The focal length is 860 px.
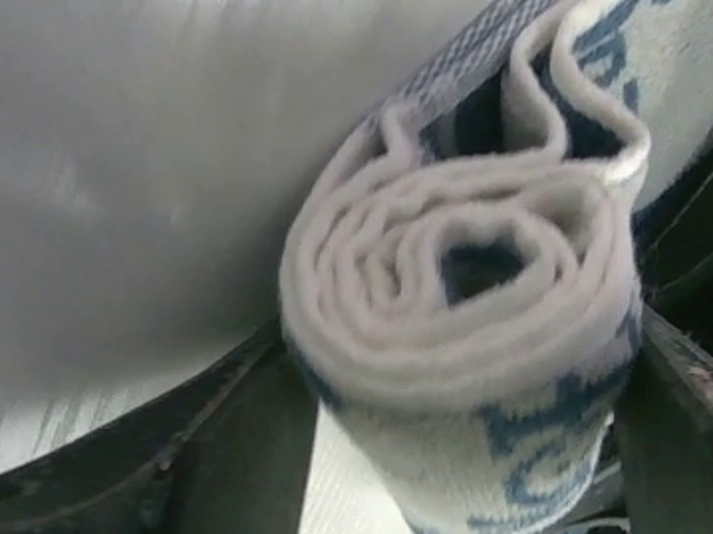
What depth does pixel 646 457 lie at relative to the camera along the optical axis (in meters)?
0.097

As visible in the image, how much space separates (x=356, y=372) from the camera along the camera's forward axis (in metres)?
0.111

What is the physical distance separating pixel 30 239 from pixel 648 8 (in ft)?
0.352

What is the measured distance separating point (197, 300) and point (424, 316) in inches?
1.48

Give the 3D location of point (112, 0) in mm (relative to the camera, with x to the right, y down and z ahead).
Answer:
(-26, -29, 96)

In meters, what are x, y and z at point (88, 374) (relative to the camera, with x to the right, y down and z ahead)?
(-0.036, 0.015, 0.126)

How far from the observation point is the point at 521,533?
0.143 m

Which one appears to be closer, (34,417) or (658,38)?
(34,417)

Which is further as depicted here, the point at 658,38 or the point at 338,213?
the point at 658,38

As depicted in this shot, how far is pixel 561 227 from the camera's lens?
11.9 cm

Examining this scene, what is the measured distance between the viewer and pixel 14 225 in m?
0.104

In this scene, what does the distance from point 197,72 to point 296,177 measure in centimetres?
2.7

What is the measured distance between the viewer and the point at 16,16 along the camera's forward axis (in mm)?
90

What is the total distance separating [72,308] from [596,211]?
0.071m

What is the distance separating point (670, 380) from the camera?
10.4 cm

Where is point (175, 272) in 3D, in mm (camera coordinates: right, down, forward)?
(-25, 1, 126)

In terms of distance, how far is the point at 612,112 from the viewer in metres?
0.133

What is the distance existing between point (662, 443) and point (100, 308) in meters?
0.074

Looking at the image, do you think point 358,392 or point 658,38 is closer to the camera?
point 358,392

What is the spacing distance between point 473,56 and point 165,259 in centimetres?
5.6

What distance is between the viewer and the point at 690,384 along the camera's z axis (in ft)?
0.315
